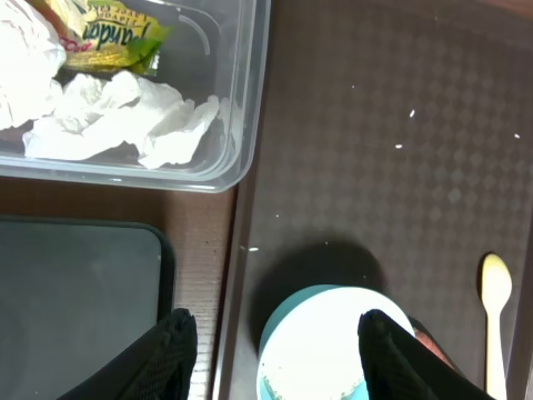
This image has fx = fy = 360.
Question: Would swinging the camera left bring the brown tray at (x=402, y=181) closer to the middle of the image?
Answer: no

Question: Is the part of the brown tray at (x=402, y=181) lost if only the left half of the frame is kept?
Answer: yes

